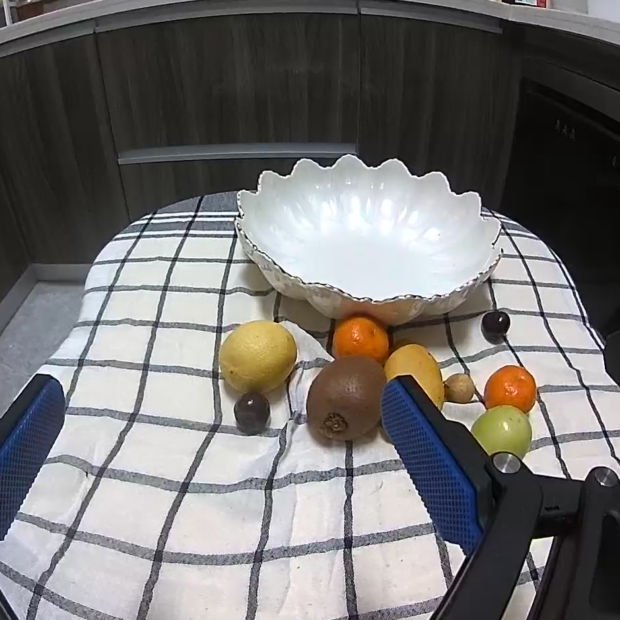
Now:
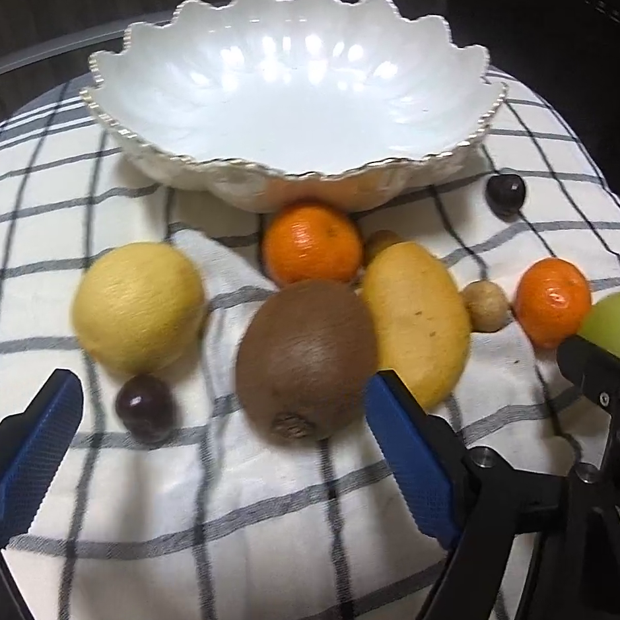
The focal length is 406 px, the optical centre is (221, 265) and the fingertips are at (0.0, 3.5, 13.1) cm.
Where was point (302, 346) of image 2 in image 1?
[348, 381]
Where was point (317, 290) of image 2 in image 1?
[360, 360]
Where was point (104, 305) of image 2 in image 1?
[246, 346]
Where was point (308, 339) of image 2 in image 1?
[350, 379]
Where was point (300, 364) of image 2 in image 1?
[345, 388]
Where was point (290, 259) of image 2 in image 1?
[347, 344]
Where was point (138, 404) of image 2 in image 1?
[252, 404]
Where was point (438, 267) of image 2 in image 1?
[431, 362]
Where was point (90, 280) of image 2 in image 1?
[238, 333]
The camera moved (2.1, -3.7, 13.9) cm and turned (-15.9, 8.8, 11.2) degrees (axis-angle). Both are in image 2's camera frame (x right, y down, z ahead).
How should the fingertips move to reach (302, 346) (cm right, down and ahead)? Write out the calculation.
Match in image 1: (348, 381)
Lens distortion: too large to triangulate
Estimated depth: about 13.4 cm
Right of the camera = (x - centre x) * depth / focal length = (302 - 221) * 13.4 / 406 = 2.7 cm
Down from the camera = (y - centre y) * depth / focal length = (346 - 265) * 13.4 / 406 = 2.7 cm
Offset = (right, down, depth) - fingertips = (2.7, 2.7, 13.4) - (0.0, 3.5, 13.1) = (2.7, -0.8, 0.3) cm
Would closing now pinch that exact spot? maybe
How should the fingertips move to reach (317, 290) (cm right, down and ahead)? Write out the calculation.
Match in image 1: (360, 360)
Lens distortion: too large to triangulate
Estimated depth: about 15.1 cm
Right of the camera = (x - centre x) * depth / focal length = (317 - 221) * 15.1 / 406 = 3.6 cm
Down from the camera = (y - centre y) * depth / focal length = (290 - 265) * 15.1 / 406 = 0.9 cm
Offset = (right, down, depth) - fingertips = (3.6, 0.9, 15.1) - (0.0, 3.5, 13.1) = (3.6, -2.6, 2.0) cm
Would closing now pinch that exact spot? no
